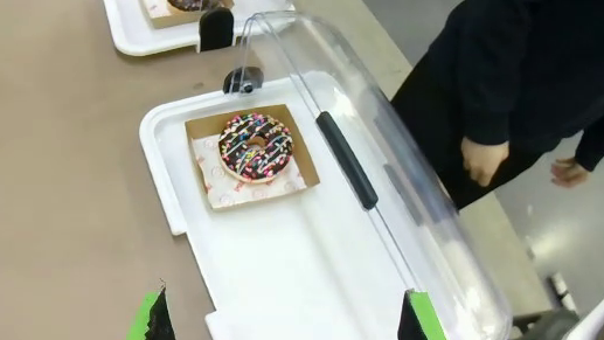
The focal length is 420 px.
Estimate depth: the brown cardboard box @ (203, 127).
Roughly 54.1 cm from the viewpoint.

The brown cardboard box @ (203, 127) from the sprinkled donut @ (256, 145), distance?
It's about 7.2 cm.

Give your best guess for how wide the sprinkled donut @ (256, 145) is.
Probably around 8.8 cm.

